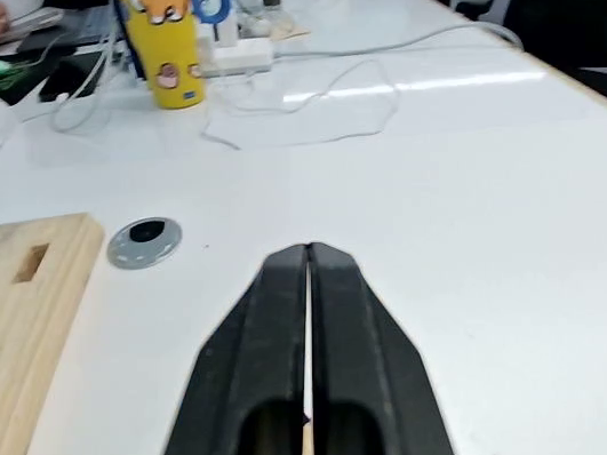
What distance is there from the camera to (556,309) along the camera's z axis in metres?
0.226

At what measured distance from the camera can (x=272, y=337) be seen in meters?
0.062

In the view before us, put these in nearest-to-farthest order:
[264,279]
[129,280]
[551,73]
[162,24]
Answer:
[264,279] < [129,280] < [162,24] < [551,73]

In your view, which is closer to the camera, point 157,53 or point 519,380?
point 519,380

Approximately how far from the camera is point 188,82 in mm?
480

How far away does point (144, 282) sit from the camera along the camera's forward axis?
10.07 inches

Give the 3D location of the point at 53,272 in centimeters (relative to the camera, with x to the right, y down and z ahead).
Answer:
(-16.9, 3.1, 23.2)

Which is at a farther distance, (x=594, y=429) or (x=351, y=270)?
(x=594, y=429)

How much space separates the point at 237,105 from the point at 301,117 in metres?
0.100

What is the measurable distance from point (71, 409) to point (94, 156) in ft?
1.012

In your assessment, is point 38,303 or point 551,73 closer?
point 38,303

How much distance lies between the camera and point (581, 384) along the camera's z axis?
189 mm

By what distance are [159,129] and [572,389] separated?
0.472m

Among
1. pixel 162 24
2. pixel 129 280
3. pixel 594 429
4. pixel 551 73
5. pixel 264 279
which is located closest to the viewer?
pixel 264 279

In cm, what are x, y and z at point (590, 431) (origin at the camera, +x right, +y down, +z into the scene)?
(14.4, 10.2, 17.1)

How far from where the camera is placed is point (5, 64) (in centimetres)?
62.2

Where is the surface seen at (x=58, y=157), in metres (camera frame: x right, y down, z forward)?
(-0.287, -0.082, 0.408)

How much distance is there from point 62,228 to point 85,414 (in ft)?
0.479

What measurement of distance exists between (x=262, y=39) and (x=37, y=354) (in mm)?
596

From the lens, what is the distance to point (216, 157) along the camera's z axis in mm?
391

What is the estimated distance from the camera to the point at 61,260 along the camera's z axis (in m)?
0.242

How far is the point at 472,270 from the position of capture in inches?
9.99

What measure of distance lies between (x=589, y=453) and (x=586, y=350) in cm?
6.1
